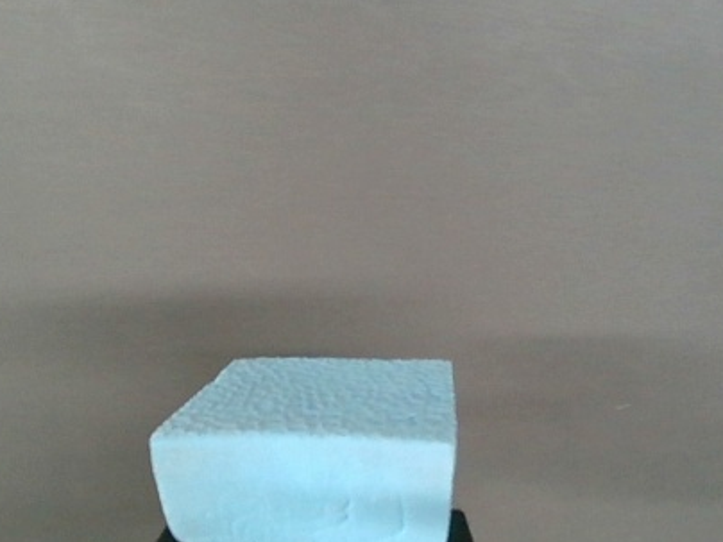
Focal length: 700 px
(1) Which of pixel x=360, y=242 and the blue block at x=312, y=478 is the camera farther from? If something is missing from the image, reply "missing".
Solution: pixel x=360, y=242
